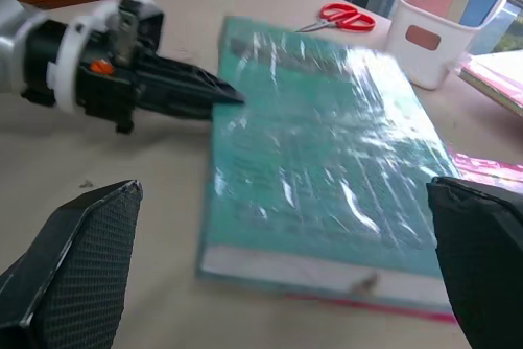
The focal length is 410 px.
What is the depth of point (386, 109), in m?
0.289
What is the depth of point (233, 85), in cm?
27.8
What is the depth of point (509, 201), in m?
0.074
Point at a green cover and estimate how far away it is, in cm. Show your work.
Position in the image: (329, 155)
Edges: (212, 131), (451, 161)
Apparent span = √((451 − 212)² + (161 − 131)²) = 241 px
True span ≈ 14.7 cm
Depth = focal length × true span / apparent span = 410 × 14.7 / 241 = 25.0 cm
